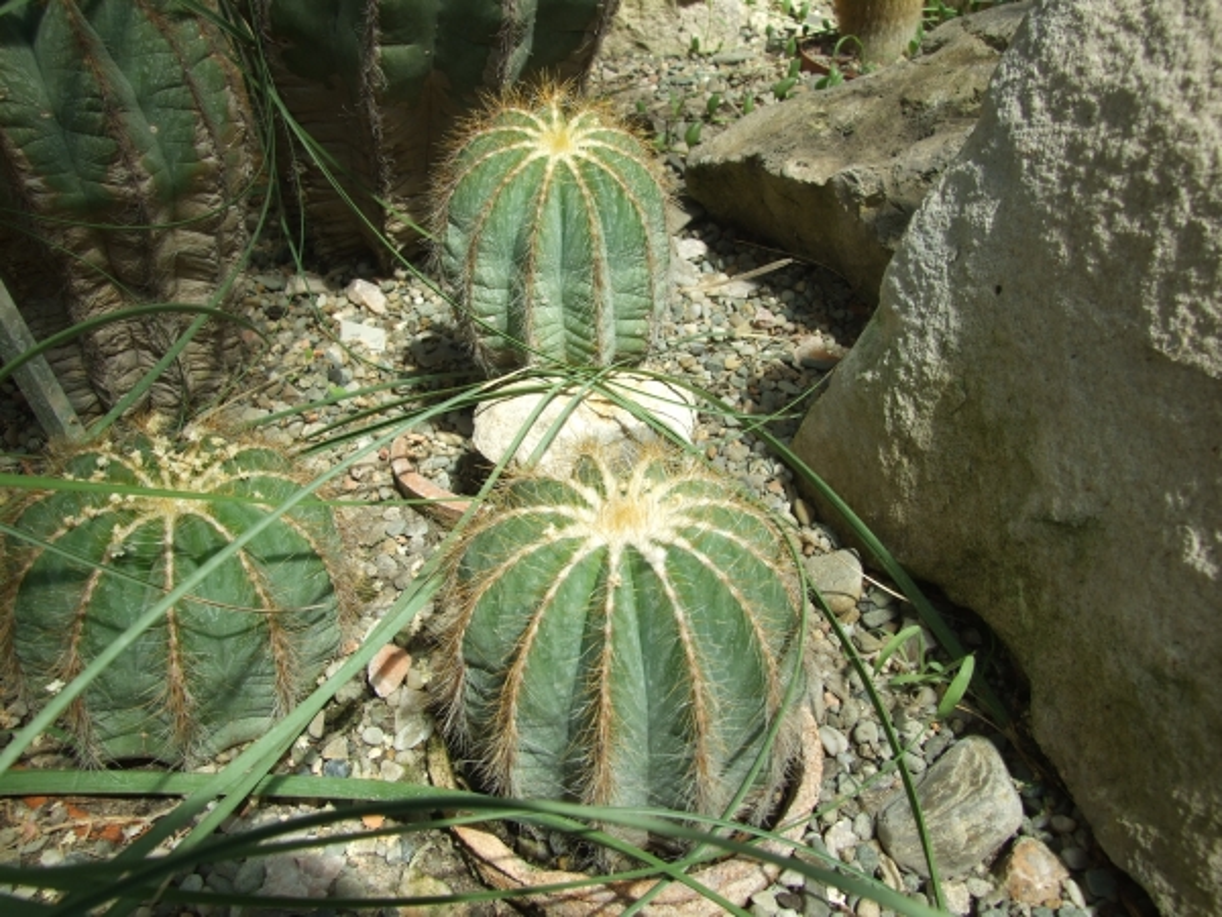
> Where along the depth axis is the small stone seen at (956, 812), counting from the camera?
~0.792 metres
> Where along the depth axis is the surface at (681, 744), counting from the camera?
~0.706 metres
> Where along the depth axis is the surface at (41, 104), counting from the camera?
~0.843 metres
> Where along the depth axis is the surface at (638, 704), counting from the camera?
~0.707 metres
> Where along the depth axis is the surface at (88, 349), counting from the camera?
~0.952 metres
